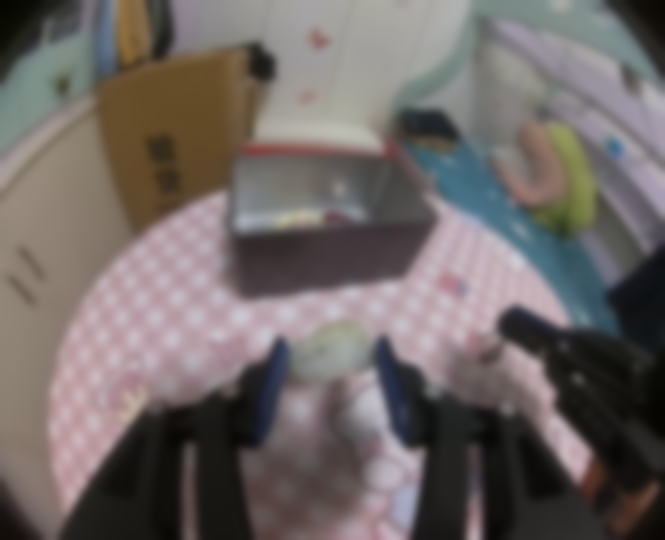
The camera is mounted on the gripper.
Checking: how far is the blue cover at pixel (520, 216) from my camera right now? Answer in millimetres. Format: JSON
{"answer_mm": 1002}
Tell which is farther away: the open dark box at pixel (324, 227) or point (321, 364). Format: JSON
{"answer": "open dark box at pixel (324, 227)"}
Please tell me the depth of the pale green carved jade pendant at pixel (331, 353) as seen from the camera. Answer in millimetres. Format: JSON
{"answer_mm": 118}
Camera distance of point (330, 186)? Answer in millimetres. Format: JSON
{"answer_mm": 230}
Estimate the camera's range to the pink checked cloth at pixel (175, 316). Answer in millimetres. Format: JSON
{"answer_mm": 161}
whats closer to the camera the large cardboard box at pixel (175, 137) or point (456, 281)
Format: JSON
{"answer": "point (456, 281)"}
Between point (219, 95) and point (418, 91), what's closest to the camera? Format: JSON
{"answer": "point (219, 95)"}
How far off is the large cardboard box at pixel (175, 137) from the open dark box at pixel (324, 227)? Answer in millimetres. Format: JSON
{"answer_mm": 728}
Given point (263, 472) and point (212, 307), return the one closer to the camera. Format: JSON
{"answer": "point (263, 472)"}
